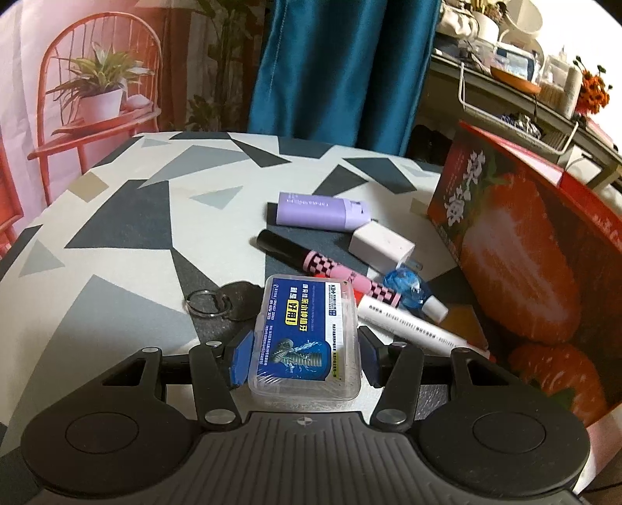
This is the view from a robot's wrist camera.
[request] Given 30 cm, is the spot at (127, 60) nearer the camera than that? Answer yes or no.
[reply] No
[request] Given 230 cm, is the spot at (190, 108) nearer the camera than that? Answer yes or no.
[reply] Yes
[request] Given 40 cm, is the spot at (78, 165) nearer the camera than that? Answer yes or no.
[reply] No
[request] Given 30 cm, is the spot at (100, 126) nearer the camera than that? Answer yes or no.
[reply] No
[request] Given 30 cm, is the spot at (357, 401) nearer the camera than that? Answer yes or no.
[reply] Yes
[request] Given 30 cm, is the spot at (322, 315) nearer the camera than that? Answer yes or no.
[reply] Yes
